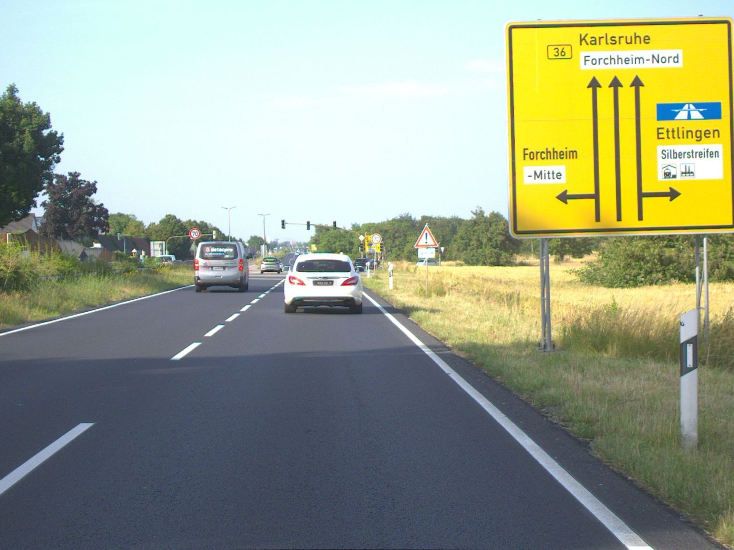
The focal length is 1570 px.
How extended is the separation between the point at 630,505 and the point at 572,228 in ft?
48.5

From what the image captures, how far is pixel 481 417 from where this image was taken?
14118mm

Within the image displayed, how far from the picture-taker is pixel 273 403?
15.3 meters

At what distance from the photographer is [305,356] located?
71.6 feet

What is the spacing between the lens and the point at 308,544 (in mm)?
8028

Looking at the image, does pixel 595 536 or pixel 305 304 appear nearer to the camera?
pixel 595 536

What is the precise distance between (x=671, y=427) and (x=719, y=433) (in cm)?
91

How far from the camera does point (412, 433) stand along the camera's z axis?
12859mm

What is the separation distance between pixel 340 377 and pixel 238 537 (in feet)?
32.9

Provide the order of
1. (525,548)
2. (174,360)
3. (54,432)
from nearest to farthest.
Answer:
(525,548)
(54,432)
(174,360)

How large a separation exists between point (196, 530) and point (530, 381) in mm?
9141

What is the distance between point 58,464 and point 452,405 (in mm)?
4946

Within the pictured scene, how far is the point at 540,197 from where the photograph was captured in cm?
2380

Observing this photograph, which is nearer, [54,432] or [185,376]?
[54,432]

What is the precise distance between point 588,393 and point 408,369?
13.5 ft

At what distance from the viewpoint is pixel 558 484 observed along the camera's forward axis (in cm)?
1007

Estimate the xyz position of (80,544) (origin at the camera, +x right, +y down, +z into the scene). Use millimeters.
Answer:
(-1479, 1380, 8087)

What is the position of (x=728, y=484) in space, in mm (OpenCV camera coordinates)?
(2237, 1291, 9775)

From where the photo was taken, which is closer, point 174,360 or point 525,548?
point 525,548

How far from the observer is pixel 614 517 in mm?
8958

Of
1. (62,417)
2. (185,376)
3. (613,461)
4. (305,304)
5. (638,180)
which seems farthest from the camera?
(305,304)

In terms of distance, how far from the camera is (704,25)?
23805mm

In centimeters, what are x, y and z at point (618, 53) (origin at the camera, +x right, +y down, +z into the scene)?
(379, -332, 2378)
